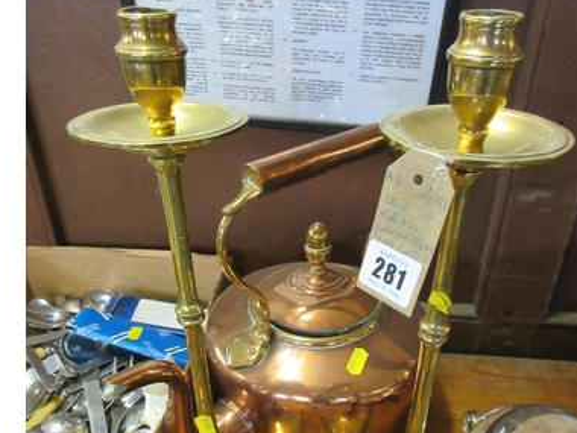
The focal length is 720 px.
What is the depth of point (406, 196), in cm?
41.3
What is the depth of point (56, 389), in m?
0.679
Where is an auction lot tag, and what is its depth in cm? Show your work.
Position in the image: (406, 228)
Opposite edges: (386, 303), (427, 152)
Size in pixels = √((427 - 386)² + (303 - 152)²) = 156 px
True size ≈ 9.2 cm
Depth = focal length × true size / size in pixels = 720 × 9.2 / 156 = 42.5 cm
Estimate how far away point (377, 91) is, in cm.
63.9
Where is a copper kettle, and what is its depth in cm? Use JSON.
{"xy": [299, 350], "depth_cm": 57.1}
